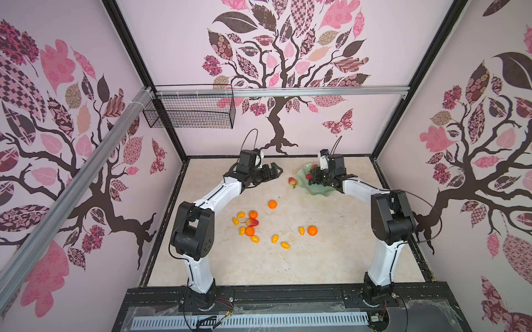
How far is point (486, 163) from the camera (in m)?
0.635
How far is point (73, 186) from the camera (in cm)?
54.9
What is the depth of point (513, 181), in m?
0.566
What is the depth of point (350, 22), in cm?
75.1
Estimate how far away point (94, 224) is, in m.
0.643
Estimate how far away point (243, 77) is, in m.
0.904
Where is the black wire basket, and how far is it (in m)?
(188, 106), 0.958 m
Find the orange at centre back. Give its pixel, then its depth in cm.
(272, 204), 99.4 cm
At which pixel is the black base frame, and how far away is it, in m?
(412, 307), 0.740 m
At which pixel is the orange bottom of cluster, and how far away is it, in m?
(250, 231), 0.906 m
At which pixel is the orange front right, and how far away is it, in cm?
(312, 230), 91.3 cm
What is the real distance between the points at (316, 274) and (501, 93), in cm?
84.3
